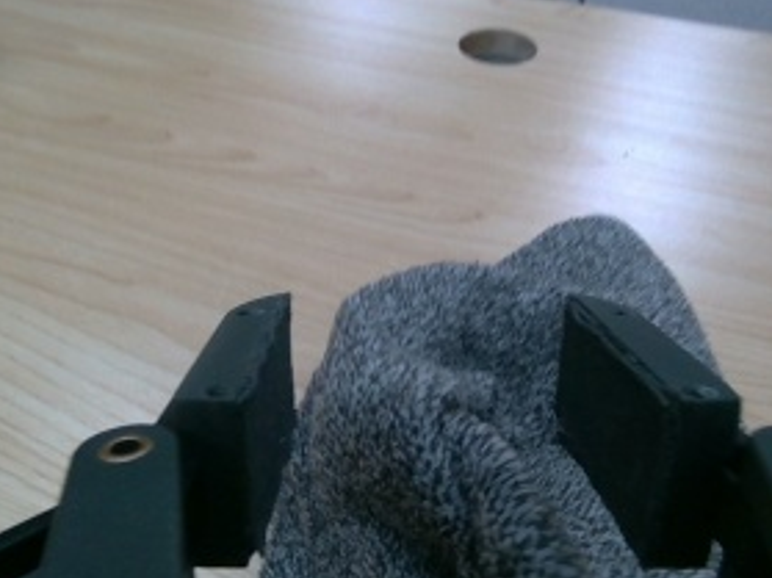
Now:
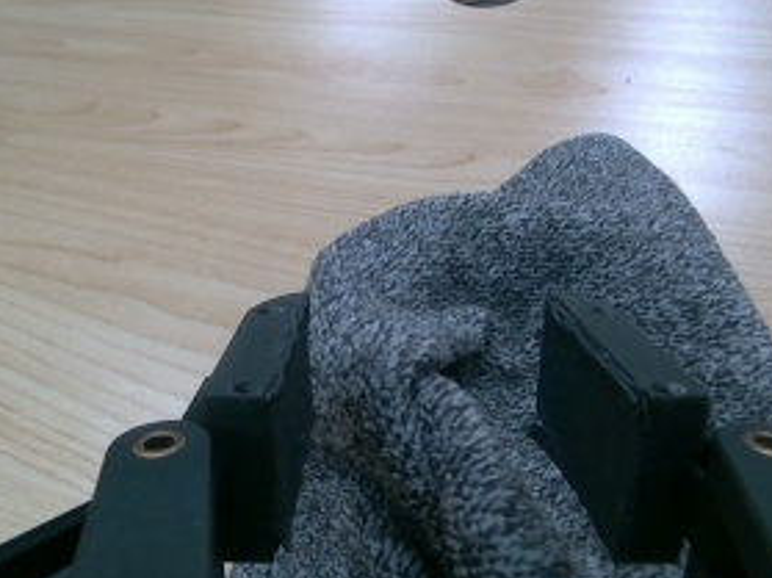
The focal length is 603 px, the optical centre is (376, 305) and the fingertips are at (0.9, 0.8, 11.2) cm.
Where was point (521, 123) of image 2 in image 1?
[526, 186]
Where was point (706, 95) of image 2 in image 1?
[695, 178]
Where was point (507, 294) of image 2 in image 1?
[512, 367]
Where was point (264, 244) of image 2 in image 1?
[277, 282]
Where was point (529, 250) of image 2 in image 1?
[537, 328]
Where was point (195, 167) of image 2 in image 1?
[208, 195]
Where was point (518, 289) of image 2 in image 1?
[523, 363]
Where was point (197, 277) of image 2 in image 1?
[210, 310]
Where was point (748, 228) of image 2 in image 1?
[728, 312]
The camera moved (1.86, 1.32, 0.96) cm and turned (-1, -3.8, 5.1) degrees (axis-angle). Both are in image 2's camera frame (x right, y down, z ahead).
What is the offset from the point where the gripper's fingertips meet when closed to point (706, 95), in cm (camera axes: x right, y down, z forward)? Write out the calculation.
In image 1: (695, 178)
Lens distortion: small
Corrected for the turn = (695, 178) rotated by (1, 3.8, -5.1) degrees = (736, 131)
Parallax in y = 131 - 95 = 36 px
Pixels from centre = 131 - 305 = -174 px
Depth = (focal length × move down - pixels from centre × move ahead) / parallax = (603 × 1.32 - (-174) × 0.96) / 36 = (795.96 - (-167.04)) / 36 = 963 / 36 = 26.8 cm
Right of the camera ≈ 14.9 cm
Down from the camera ≈ -9.5 cm
Offset = (right, down, depth) - fingertips = (14.9, -9.5, 26.8) - (0.9, 0.8, 11.2) = (14.0, -10.3, 15.6) cm
Would the fingertips close on that exact spot? no
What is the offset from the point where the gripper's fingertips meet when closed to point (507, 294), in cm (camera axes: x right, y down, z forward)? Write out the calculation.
In image 1: (512, 367)
Lens distortion: small
Corrected for the turn = (512, 367) rotated by (1, 3.8, -5.1) degrees = (559, 343)
Parallax in x = 559 - 507 = 52 px
Pixels from centre = 559 - 376 = 183 px
Depth = (focal length × move right - pixels from centre × move ahead) / parallax = (603 × 1.86 - 183 × 0.96) / 52 = (1121.58 - 175.68) / 52 = 945.9 / 52 = 18.2 cm
Right of the camera = (x - centre x) × depth / focal length = (507 - 376) × 18.2 / 603 = 4.0 cm
Down from the camera = (y - centre y) × depth / focal length = (294 - 305) × 18.2 / 603 = -0.3 cm
Offset = (right, down, depth) - fingertips = (4.0, -0.3, 18.2) - (0.9, 0.8, 11.2) = (3.1, -1.1, 7.0) cm
Would the fingertips close on that exact spot? no
